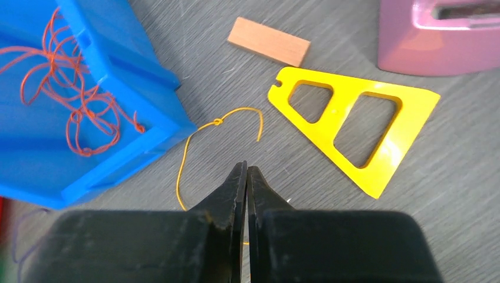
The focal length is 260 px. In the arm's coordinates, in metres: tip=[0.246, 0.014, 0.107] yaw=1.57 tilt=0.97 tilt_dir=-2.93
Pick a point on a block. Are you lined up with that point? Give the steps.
Block: pixel (265, 40)
Going straight down, the gripper lands at: (278, 165)
Error right in the image ≈ -0.010 m
Error up in the image ≈ 0.116 m
Image right, in the arm's axes = (cos(yaw), sin(yaw)) = (cos(1.57), sin(1.57)) = (0.001, 1.000)
Image up, in the arm's axes = (-sin(yaw), cos(yaw)) = (-1.000, 0.001)
Move = error right × image right + error up × image up = -0.010 × (0.001, 1.000) + 0.116 × (-1.000, 0.001) = (-0.116, -0.010) m
Target = tip + move = (0.246, 0.014) + (-0.116, -0.010) = (0.130, 0.004) m
Distance to move = √((-0.116)² + (-0.010)²) = 0.116 m
Lined up (within 0.02 m)? 0.116 ≥ 0.02, so no
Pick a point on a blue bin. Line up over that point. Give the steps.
Blue bin: pixel (51, 178)
Going straight down, the gripper lands at: (278, 165)
Error right in the image ≈ -0.204 m
Error up in the image ≈ -0.013 m
Image right, in the arm's axes = (cos(yaw), sin(yaw)) = (cos(1.57), sin(1.57)) = (0.001, 1.000)
Image up, in the arm's axes = (-sin(yaw), cos(yaw)) = (-1.000, 0.001)
Move = error right × image right + error up × image up = -0.204 × (0.001, 1.000) + (-0.013) × (-1.000, 0.001) = (0.013, -0.204) m
Target = tip + move = (0.246, 0.014) + (0.013, -0.204) = (0.259, -0.190) m
Distance to move = √(0.013² + (-0.204)²) = 0.204 m
Lined up to begin with (within 0.02 m)? 0.204 ≥ 0.02, so no
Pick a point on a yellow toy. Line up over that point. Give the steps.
Yellow toy: pixel (415, 100)
Going straight down, the gripper lands at: (278, 165)
Error right in the image ≈ 0.113 m
Error up in the image ≈ 0.053 m
Image right, in the arm's axes = (cos(yaw), sin(yaw)) = (cos(1.57), sin(1.57)) = (0.001, 1.000)
Image up, in the arm's axes = (-sin(yaw), cos(yaw)) = (-1.000, 0.001)
Move = error right × image right + error up × image up = 0.113 × (0.001, 1.000) + 0.053 × (-1.000, 0.001) = (-0.053, 0.113) m
Target = tip + move = (0.246, 0.014) + (-0.053, 0.113) = (0.193, 0.127) m
Distance to move = √((-0.053)² + 0.113²) = 0.125 m
Lined up to begin with (within 0.02 m)? 0.125 ≥ 0.02, so no
